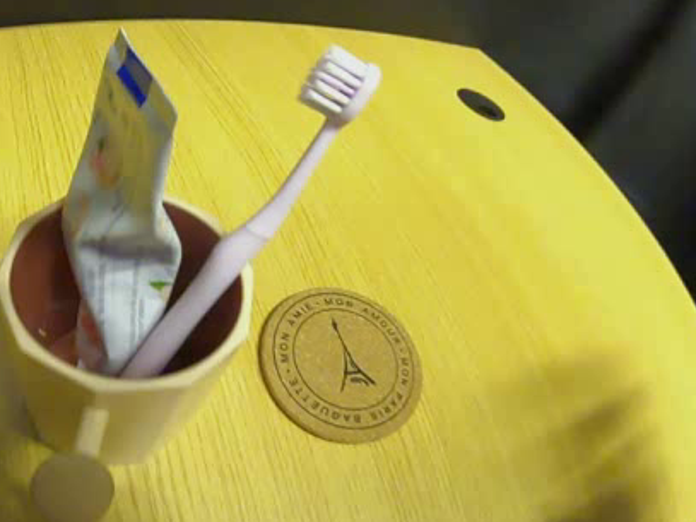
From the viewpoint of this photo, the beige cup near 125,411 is 13.5 centimetres away.
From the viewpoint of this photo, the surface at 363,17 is 54.4 centimetres away.
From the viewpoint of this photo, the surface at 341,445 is 24.8 centimetres away.
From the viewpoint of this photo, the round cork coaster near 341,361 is 27.5 centimetres away.
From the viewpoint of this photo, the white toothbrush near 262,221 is 17.1 centimetres away.
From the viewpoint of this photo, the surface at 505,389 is 31.9 centimetres away.
